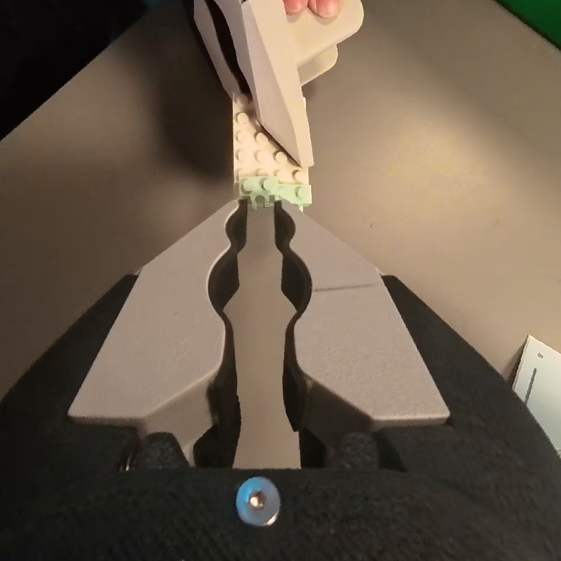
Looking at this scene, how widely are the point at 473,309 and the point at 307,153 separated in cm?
11.0

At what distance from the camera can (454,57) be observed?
0.673 ft

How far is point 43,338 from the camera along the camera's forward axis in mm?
180

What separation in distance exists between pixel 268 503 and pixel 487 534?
2.7cm

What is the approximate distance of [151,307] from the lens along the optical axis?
0.283 feet

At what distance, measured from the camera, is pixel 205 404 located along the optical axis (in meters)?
0.07

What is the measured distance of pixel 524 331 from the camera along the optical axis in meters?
0.19

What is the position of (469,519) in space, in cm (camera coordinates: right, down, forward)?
(2.4, 3.0, 5.4)

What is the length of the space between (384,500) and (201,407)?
0.110 feet

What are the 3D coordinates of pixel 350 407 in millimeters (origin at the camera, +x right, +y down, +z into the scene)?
(12, 21, 69)

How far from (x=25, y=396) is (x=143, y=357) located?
0.02 meters

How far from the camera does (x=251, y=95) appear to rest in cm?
15.5

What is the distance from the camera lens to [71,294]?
183 millimetres

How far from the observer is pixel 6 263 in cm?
18.3

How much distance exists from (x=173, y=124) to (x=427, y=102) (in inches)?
5.44

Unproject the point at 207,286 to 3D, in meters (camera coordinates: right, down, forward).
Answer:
(-0.018, 0.001, 0.092)

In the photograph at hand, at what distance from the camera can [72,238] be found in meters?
0.19
